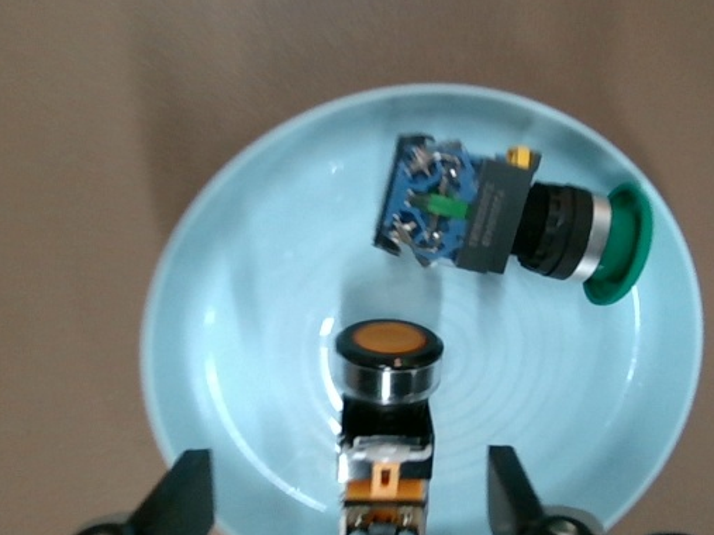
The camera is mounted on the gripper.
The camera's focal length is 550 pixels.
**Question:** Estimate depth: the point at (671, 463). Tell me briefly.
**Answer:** 0.215 m or so.

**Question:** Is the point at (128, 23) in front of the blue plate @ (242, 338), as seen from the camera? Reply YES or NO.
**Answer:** YES

